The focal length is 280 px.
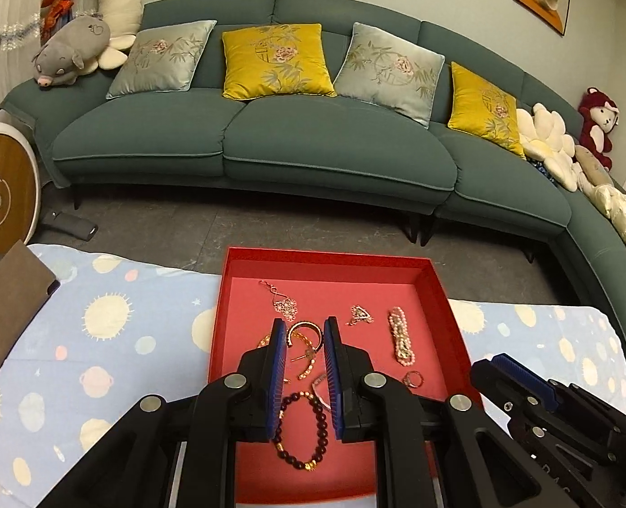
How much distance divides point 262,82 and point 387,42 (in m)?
0.545

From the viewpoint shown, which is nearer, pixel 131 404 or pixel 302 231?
pixel 131 404

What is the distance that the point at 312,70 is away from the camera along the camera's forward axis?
34.93 inches

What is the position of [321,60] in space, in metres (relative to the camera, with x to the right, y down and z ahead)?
(0.036, -0.773, 0.916)

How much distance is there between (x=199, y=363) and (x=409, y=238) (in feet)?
3.125

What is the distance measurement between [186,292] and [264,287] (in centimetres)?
9.2

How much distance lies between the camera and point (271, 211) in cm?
103.4

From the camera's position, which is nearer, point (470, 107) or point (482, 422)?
point (482, 422)

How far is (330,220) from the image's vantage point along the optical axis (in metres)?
1.046

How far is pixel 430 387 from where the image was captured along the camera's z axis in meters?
0.252

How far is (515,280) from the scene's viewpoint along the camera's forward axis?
0.979 m

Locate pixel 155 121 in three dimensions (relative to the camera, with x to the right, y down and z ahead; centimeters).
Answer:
(-47.4, -40.6, 67.8)

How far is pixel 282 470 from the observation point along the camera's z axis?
0.588ft

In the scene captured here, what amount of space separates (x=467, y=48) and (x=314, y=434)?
1.622 meters

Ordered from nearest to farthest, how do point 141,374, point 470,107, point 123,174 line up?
1. point 141,374
2. point 123,174
3. point 470,107

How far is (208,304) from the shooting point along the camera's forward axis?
11.25 inches

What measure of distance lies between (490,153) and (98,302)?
1198 millimetres

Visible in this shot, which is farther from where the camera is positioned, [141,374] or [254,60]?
[254,60]

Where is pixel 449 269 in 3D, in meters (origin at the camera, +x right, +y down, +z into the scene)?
(0.513, 0.055, 0.959)

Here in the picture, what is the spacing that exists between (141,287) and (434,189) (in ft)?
2.578

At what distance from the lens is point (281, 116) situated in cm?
75.7

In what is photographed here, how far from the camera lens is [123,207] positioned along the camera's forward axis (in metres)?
0.931

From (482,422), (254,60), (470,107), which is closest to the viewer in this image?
(482,422)
